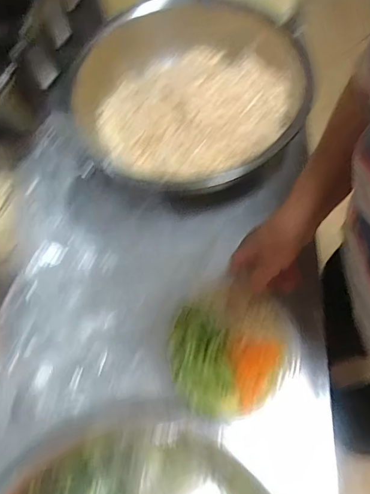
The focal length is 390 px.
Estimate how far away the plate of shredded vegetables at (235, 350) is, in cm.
47.4
